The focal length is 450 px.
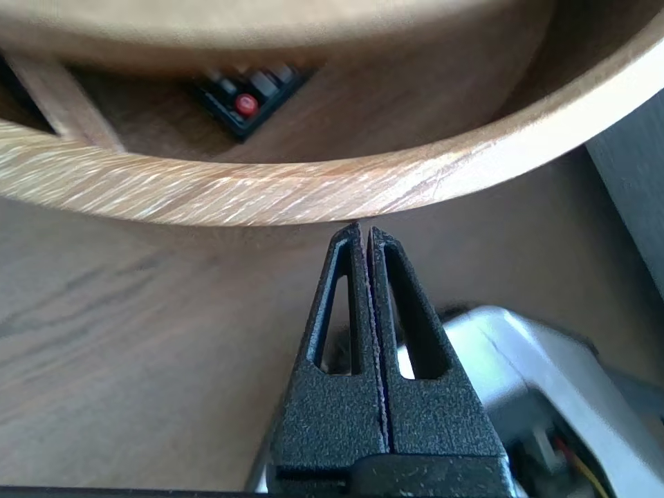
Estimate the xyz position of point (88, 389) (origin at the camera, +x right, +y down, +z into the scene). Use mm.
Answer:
(-371, 213, 668)

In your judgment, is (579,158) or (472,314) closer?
(472,314)

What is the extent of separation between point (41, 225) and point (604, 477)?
2.691 ft

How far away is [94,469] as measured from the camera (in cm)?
66.2

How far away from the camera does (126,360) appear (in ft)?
2.227

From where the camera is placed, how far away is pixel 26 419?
65.3cm

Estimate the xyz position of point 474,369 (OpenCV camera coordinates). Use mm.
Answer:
(152, 130, 482)

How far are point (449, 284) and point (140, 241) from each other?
1.659ft

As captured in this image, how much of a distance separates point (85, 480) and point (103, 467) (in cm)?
3.1

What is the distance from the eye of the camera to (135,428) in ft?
2.212

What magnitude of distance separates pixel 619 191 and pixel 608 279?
21.5cm

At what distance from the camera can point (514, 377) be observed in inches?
19.09

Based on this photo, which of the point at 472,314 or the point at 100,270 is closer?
the point at 472,314

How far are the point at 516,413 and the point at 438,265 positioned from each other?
313 mm

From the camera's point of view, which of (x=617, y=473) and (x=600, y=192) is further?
(x=600, y=192)

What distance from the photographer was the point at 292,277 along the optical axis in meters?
0.725

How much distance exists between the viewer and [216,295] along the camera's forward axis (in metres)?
0.705

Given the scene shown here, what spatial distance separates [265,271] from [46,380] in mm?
365

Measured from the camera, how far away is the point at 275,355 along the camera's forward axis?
711 mm

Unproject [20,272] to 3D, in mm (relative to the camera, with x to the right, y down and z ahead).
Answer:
(-472, 35, 665)

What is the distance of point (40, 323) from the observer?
66.5 cm
